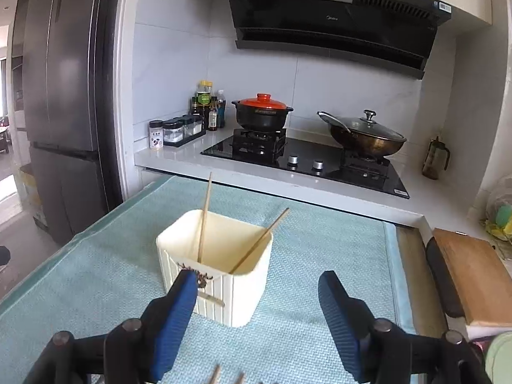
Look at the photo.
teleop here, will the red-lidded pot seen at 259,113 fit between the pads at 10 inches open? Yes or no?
yes
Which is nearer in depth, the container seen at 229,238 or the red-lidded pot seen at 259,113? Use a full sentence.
For the container seen at 229,238 versus the red-lidded pot seen at 259,113, closer to the camera is the container.
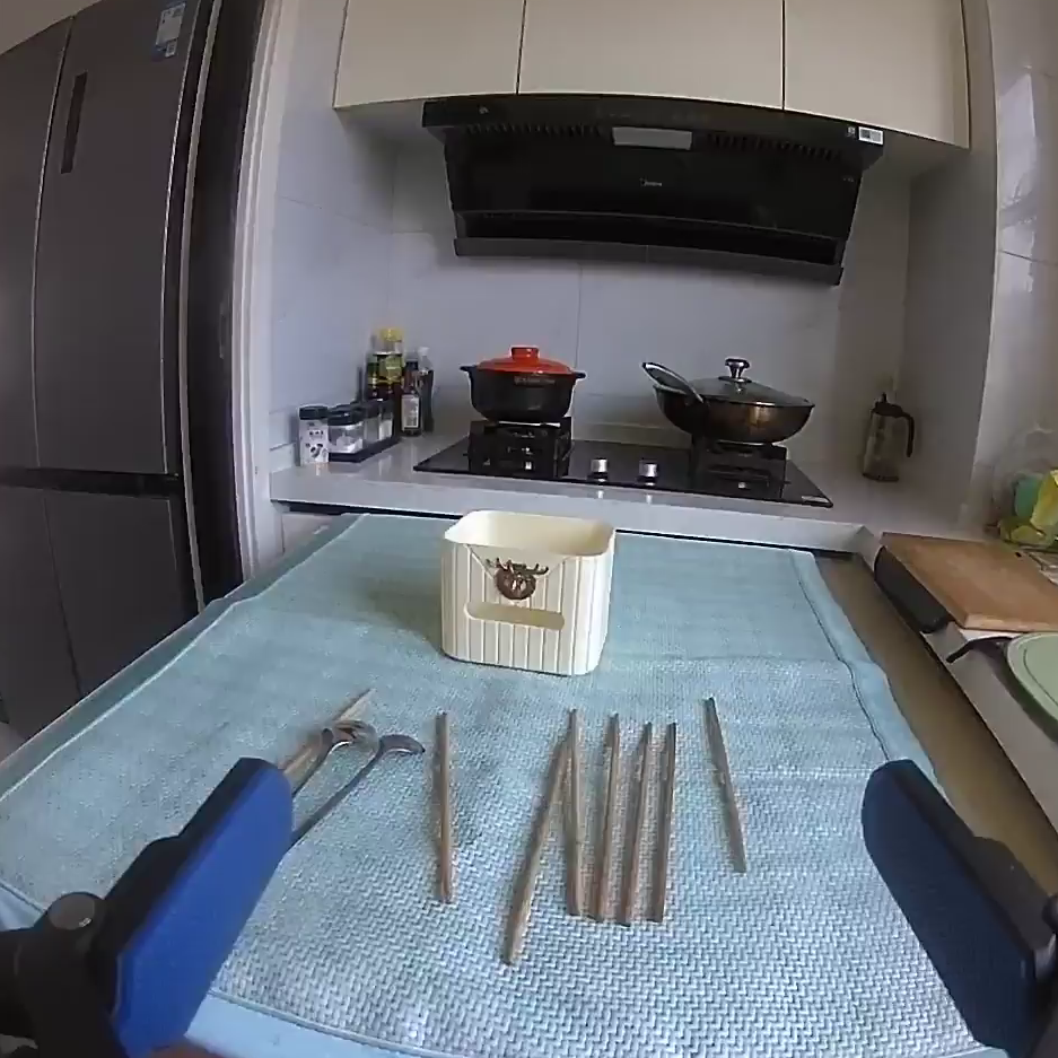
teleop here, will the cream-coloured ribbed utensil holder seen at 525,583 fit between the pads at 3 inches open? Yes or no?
no
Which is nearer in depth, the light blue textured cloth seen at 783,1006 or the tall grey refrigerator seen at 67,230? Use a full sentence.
For the light blue textured cloth seen at 783,1006 versus the tall grey refrigerator seen at 67,230, closer to the camera is the light blue textured cloth.
